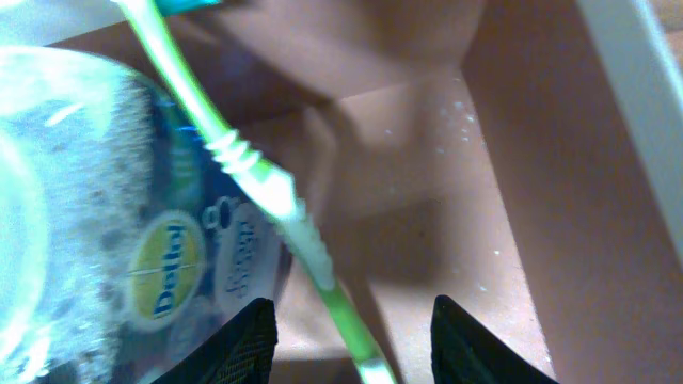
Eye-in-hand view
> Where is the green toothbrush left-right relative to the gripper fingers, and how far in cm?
Left by 1.9 cm
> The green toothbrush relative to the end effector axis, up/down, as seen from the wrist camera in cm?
Up by 3.8 cm
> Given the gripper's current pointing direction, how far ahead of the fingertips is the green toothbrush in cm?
Around 0.6 cm
